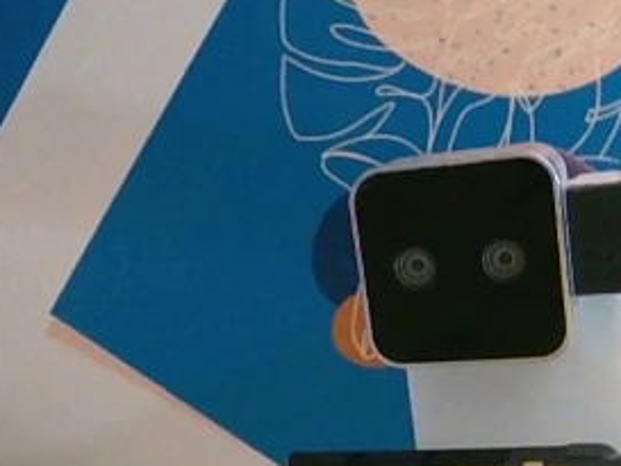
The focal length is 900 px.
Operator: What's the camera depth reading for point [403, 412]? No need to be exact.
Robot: 686 millimeters.
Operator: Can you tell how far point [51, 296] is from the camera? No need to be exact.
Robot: 739 millimeters.
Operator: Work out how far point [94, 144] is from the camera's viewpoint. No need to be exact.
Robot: 728 millimeters.
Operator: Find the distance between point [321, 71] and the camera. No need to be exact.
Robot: 691 millimeters.
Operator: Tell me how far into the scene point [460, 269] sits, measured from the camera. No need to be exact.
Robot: 179 millimeters.
